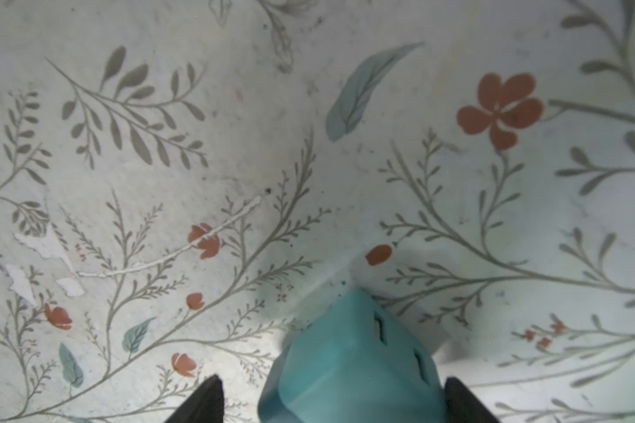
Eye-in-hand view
Prompt: Are the gripper fingertips closer than 4 cm to the teal plug? Write 1 for yes and 0 for no.
Response: 1

